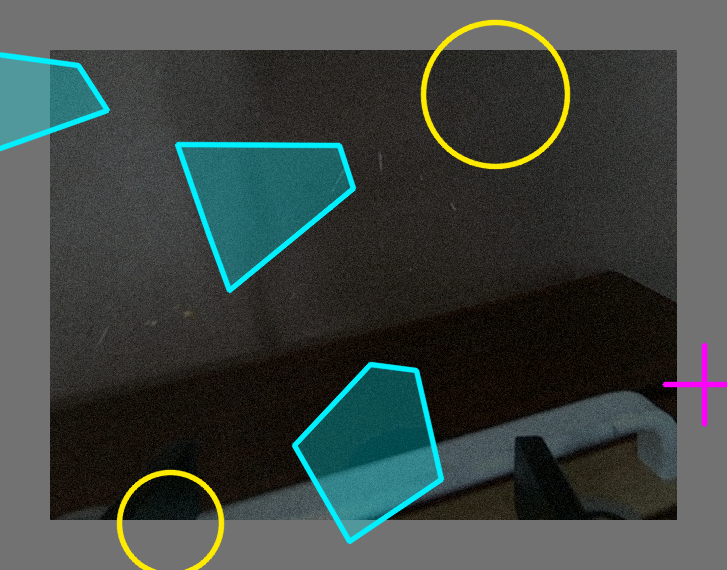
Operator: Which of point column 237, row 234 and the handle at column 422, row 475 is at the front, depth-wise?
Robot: Looks like the handle at column 422, row 475.
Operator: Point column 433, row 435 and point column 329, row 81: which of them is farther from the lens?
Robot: Point column 329, row 81 is the farther one.
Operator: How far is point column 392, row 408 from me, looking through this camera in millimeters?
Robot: 240 mm or so.
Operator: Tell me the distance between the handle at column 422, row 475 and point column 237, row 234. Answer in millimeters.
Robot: Straight line: 164 mm.
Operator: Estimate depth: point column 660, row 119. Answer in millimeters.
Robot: That's 305 mm.
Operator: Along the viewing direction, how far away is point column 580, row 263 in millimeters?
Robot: Roughly 328 mm from the viewpoint.
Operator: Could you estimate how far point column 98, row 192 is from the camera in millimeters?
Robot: 254 mm from the camera.
